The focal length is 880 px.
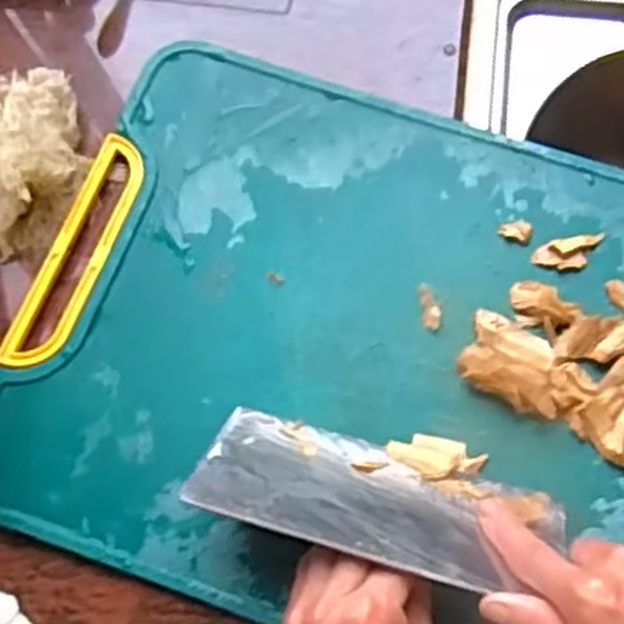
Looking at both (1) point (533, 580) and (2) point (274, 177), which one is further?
(2) point (274, 177)

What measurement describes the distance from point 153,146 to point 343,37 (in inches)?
5.65

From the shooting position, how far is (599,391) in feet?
1.515

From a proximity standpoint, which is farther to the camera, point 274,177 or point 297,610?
point 274,177

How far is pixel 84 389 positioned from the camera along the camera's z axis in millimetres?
499

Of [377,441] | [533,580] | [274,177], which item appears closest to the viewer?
[533,580]

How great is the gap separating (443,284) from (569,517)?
0.468 feet

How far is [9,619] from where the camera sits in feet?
1.559

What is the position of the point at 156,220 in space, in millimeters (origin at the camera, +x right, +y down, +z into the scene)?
(-90, -54, 523)

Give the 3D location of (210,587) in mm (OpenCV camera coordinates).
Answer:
(-50, 139, 464)

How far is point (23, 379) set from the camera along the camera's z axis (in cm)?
50.3

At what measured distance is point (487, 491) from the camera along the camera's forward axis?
44.8 cm

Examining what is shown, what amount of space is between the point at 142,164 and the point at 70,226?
0.055 m

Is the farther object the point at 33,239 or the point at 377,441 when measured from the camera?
the point at 33,239

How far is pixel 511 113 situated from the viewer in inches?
23.60

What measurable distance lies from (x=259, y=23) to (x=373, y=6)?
76 mm

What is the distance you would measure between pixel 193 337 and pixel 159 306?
28 millimetres

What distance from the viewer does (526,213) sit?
1.644ft

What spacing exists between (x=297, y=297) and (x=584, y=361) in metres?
0.164

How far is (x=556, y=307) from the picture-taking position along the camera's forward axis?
472mm

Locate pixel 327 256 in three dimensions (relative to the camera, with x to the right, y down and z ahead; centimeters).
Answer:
(0.9, -3.3, 51.1)

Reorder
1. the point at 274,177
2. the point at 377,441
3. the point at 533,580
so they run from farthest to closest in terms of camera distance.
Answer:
the point at 274,177
the point at 377,441
the point at 533,580

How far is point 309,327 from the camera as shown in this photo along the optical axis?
499mm
